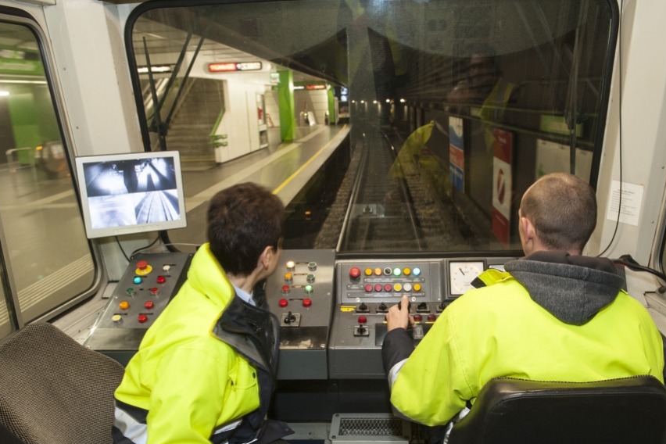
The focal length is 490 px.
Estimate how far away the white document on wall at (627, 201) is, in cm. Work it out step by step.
Edge pixels: (628, 182), (621, 222)
Actual size: about 17.1 cm
Size in the image = sqrt((628 - 621)^2 + (222 - 182)^2) = 41 px
Distance = focal length * actual size / size in the image = 490 * 17.1 / 41 = 204.4 cm
